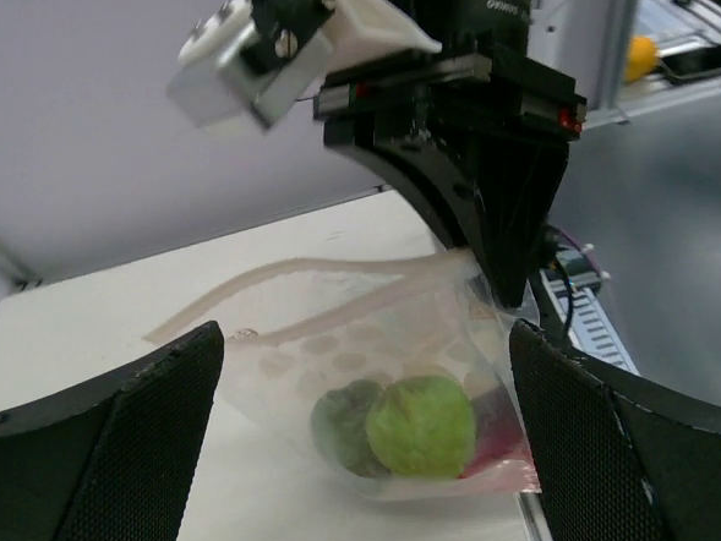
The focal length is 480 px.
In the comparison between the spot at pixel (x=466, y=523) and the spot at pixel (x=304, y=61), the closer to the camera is the spot at pixel (x=304, y=61).
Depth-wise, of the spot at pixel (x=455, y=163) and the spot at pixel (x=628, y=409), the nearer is the spot at pixel (x=628, y=409).
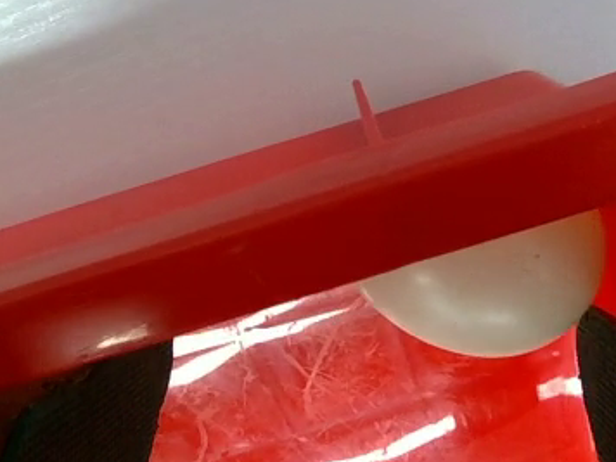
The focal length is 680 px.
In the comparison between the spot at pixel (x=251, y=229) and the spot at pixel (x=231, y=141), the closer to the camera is the spot at pixel (x=251, y=229).
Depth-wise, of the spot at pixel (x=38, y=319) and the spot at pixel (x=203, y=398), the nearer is the spot at pixel (x=38, y=319).
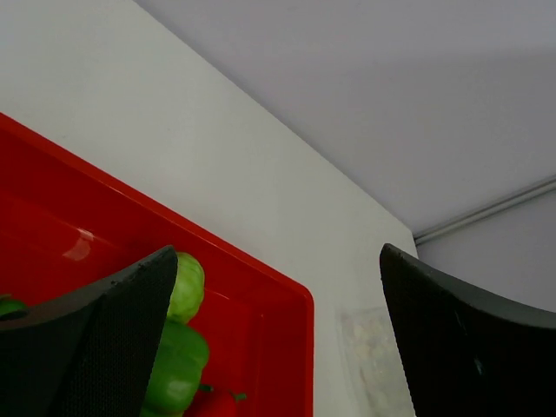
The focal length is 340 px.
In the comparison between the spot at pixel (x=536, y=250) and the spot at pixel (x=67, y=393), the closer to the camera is the spot at pixel (x=67, y=393).
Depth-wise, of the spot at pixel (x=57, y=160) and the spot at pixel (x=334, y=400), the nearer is the spot at pixel (x=57, y=160).
